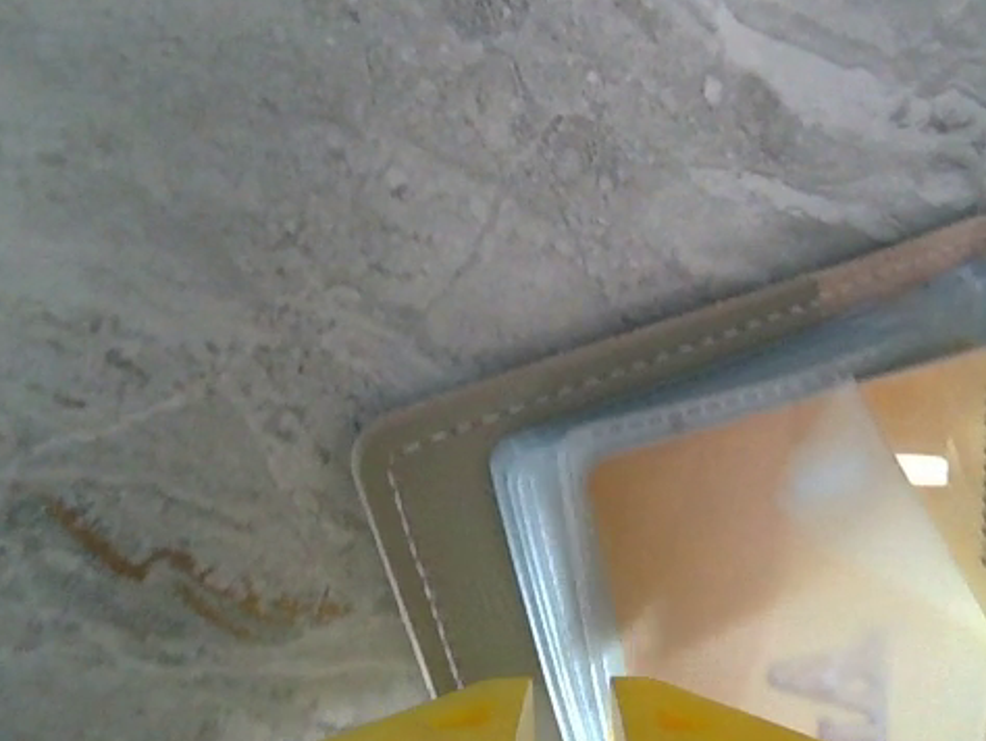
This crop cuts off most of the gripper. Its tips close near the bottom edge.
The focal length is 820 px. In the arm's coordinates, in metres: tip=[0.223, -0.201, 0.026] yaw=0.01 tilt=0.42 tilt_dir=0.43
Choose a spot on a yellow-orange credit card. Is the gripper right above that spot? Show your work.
Yellow-orange credit card: at (799, 581)
Spot straight below the gripper: (541, 678)
Gap right in the picture ≈ 0.030 m
Gap up in the picture ≈ 0.012 m
Picture right, in the arm's axes = (cos(yaw), sin(yaw)) = (cos(0.01), sin(0.01)) = (1.000, 0.010)
Picture up, in the arm's axes = (-sin(yaw), cos(yaw)) = (-0.010, 1.000)
Move = gap right × picture right + gap up × picture up = 0.030 × (1.000, 0.010) + 0.012 × (-0.010, 1.000) = (0.030, 0.012) m
New position = tip + move = (0.223, -0.201) + (0.030, 0.012) = (0.253, -0.189) m
Length of the move = √(0.030² + 0.012²) = 0.032 m
Lined up (within 0.02 m)? 0.032 ≥ 0.02, so no
